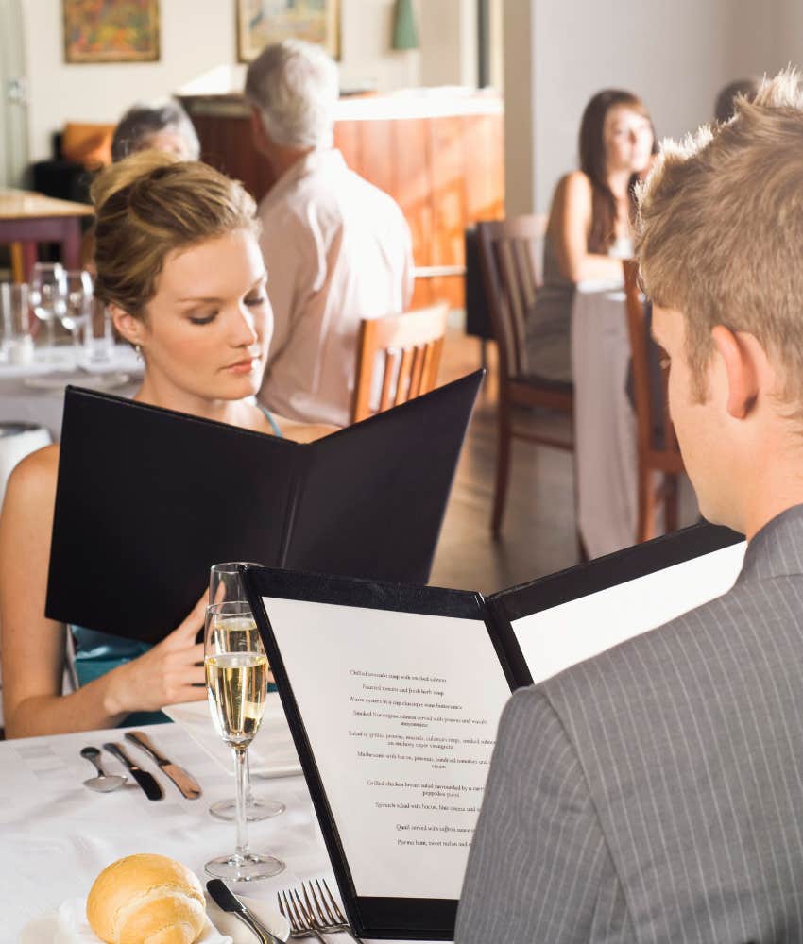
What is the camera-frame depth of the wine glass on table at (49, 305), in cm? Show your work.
Edges: (50, 263), (43, 346)
True size across the line of sight ≈ 22.9 cm
Size in pixels = √((50 − 43)² + (346 − 263)²) = 83 px
Focal length ≈ 1430 px
Depth = focal length × true size / size in pixels = 1430 × 22.9 / 83 = 394.5 cm
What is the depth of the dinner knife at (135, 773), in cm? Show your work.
Edges: (110, 742), (161, 800)
True size across the line of sight ≈ 6.8 cm
Size in pixels = √((161 − 110)² + (800 − 742)²) = 77 px
Depth = focal length × true size / size in pixels = 1430 × 6.8 / 77 = 126.3 cm
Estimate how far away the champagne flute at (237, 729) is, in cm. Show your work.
Edges: (245, 605), (245, 881)
True size across the line of sight ≈ 21.6 cm
Size in pixels = 881 − 605 = 276 px
Depth = focal length × true size / size in pixels = 1430 × 21.6 / 276 = 111.9 cm
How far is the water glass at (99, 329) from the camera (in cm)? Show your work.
Edges: (96, 299), (95, 367)
True size across the line of sight ≈ 18.4 cm
Size in pixels = √((96 − 95)² + (367 − 299)²) = 68 px
Depth = focal length × true size / size in pixels = 1430 × 18.4 / 68 = 386.9 cm
